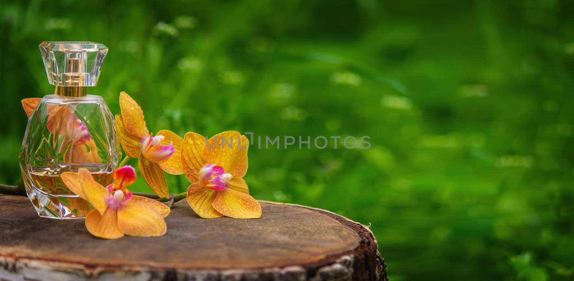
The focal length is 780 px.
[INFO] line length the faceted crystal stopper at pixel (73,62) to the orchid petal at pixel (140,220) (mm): 99
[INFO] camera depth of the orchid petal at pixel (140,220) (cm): 41.7
